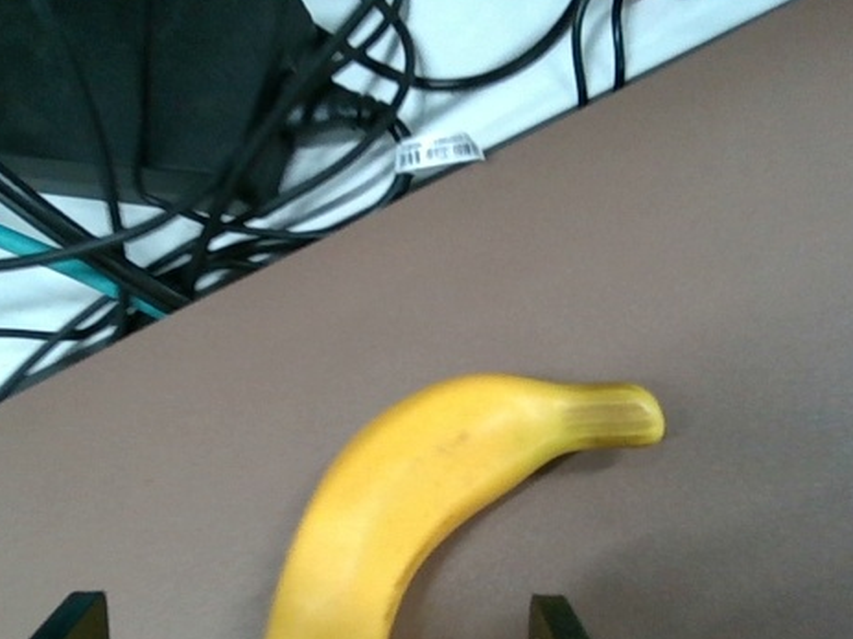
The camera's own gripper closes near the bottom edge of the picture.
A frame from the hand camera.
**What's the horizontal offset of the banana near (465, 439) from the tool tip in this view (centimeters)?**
right by 3.8

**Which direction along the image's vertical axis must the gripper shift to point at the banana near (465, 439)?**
up

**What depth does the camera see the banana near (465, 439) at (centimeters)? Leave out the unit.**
19.2

